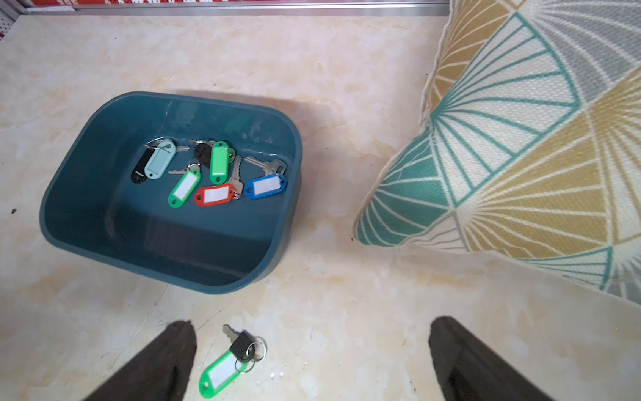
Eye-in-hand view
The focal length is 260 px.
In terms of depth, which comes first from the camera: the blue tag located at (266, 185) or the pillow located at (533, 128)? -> pillow
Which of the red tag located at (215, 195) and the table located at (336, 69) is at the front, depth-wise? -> red tag
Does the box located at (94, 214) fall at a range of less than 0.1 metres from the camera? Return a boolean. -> false
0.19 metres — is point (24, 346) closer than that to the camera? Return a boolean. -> false
